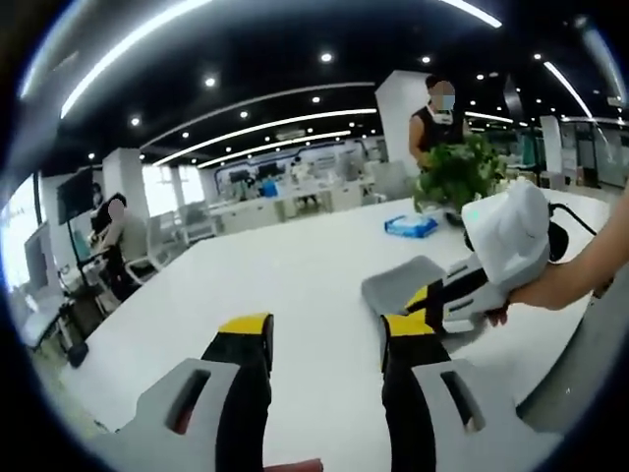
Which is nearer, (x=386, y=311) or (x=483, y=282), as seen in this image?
(x=483, y=282)

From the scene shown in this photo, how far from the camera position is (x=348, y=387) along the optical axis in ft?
0.65

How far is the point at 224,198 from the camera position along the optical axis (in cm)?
543.0

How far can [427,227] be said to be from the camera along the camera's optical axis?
611mm

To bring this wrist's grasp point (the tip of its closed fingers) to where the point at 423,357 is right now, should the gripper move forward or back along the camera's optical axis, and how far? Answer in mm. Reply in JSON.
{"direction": "back", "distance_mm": 60}

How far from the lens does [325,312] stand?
36.3 cm

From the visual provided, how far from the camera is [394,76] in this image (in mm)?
3101

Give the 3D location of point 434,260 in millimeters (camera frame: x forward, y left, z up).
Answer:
(457, -275, -76)

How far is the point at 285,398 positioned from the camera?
0.19 meters

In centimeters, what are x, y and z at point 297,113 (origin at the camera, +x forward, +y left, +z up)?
(473.5, 65.1, 294.0)

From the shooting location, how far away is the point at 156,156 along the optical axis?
381.8cm

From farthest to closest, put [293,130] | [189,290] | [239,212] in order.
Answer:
[293,130]
[239,212]
[189,290]

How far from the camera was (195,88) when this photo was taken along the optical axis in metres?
2.36

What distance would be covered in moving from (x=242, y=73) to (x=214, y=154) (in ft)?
10.77

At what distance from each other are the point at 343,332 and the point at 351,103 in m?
5.63

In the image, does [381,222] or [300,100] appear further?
[300,100]

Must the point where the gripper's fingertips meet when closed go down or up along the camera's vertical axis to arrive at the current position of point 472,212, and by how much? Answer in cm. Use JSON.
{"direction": "up", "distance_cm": 6.3}

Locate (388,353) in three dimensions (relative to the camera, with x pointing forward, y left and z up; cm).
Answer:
(7.3, -2.7, -5.2)

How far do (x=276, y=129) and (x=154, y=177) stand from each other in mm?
3606

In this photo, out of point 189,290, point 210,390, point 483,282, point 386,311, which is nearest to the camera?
point 210,390

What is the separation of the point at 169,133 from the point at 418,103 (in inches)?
195.23

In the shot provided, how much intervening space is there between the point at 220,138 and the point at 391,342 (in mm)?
5728

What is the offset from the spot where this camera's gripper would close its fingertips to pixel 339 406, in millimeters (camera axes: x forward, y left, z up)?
(48, -21, -151)

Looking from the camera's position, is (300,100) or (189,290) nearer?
(189,290)

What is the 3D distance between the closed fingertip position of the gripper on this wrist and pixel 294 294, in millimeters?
336

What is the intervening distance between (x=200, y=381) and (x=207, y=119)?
16.231 feet

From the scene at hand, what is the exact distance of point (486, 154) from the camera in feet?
1.65
